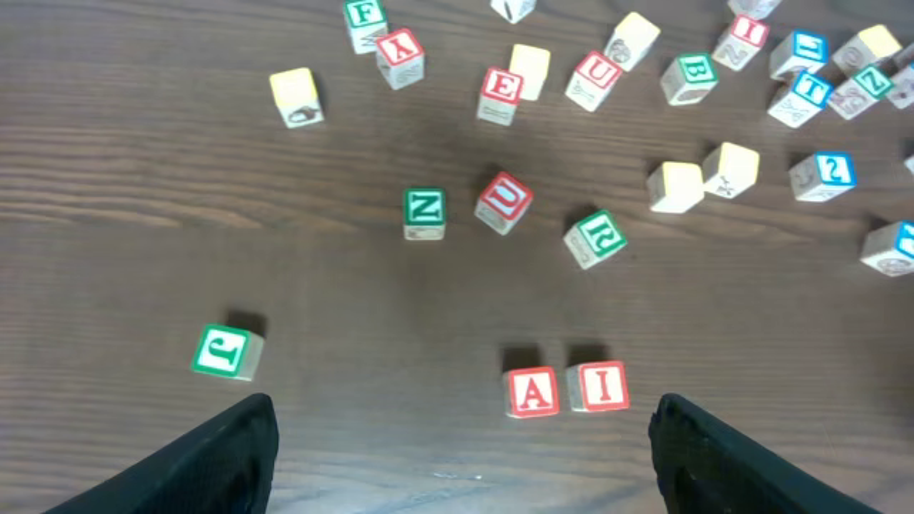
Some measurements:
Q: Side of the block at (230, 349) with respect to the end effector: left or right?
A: left
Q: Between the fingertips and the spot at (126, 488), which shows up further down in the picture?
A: the spot at (126, 488)
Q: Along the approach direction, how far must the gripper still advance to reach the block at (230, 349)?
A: about 166 mm
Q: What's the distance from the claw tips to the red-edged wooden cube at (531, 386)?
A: about 219 mm
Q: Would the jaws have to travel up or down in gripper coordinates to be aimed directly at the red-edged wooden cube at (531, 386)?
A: down
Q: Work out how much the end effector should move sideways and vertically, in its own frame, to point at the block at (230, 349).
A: 145 mm left, 109 mm down
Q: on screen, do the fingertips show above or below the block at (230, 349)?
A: below
